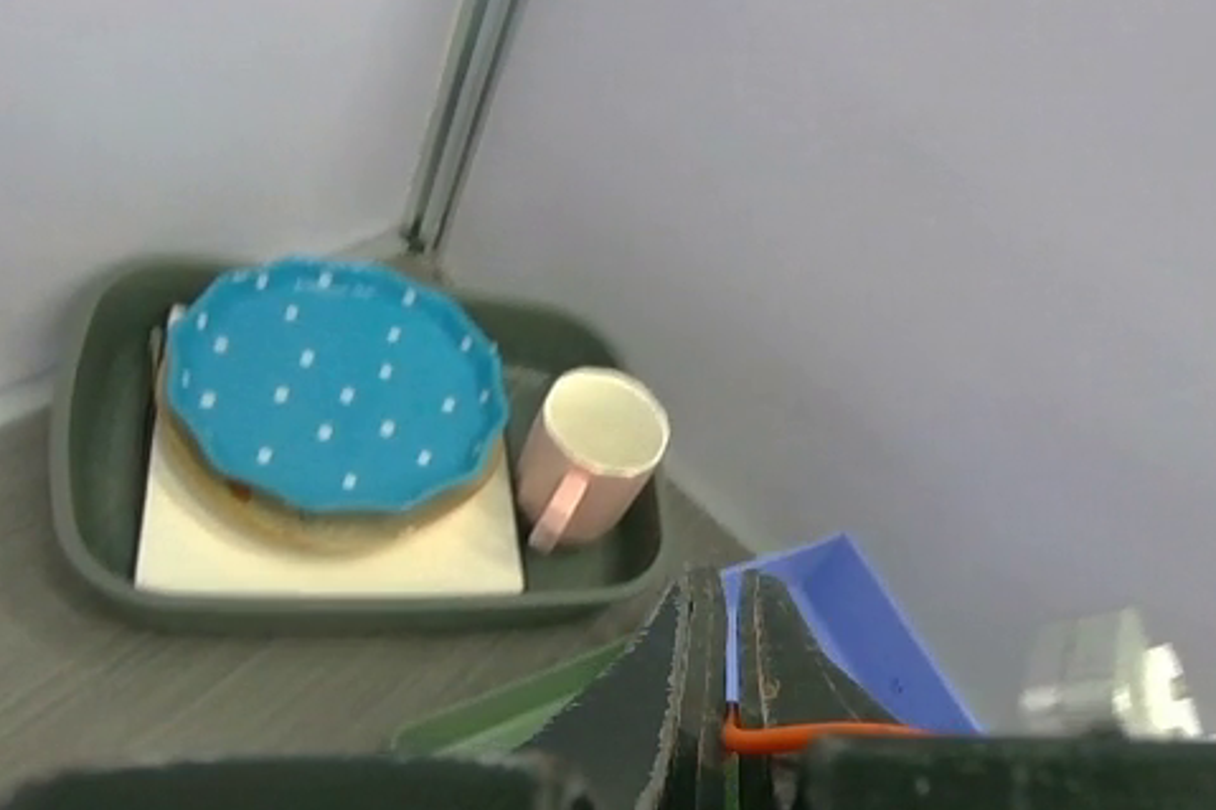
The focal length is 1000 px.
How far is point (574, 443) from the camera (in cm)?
64.8
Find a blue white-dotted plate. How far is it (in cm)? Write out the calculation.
Position in the image: (331, 384)
Edges: (166, 384), (501, 384)
Size in pixels = 501 − 166 = 335 px
Physical size ≈ 19.3 cm
Distance = focal length × physical size / size in pixels = 1000 × 19.3 / 335 = 57.6 cm
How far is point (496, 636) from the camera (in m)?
0.634
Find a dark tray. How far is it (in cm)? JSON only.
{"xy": [105, 377], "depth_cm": 57.3}
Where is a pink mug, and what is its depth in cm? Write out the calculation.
Position in the image: (597, 445)
Edges: (531, 548), (632, 380)
Size in pixels = √((632 − 531)² + (548 − 380)²) = 196 px
Physical size ≈ 12.7 cm
Distance = focal length × physical size / size in pixels = 1000 × 12.7 / 196 = 64.8 cm
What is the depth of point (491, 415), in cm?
64.5
